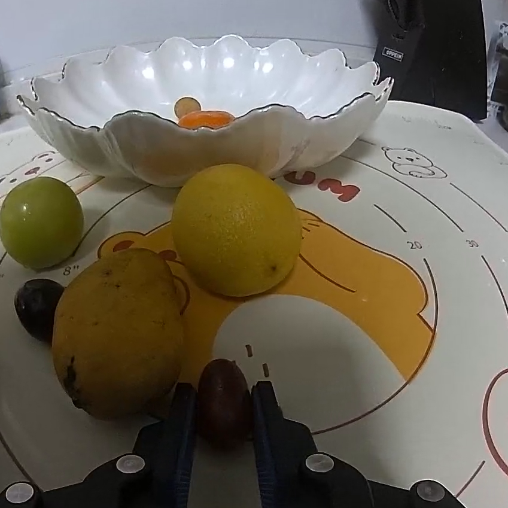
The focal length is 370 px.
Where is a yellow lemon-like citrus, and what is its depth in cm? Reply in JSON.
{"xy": [237, 230], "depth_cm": 13.6}
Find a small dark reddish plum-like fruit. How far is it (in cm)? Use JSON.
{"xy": [225, 402], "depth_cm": 11.1}
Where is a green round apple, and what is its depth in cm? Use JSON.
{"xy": [41, 221], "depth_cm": 16.2}
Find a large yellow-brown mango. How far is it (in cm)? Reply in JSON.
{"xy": [119, 334], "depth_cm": 11.0}
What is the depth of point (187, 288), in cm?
17.2
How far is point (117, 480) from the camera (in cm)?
6.9
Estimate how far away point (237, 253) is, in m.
0.14
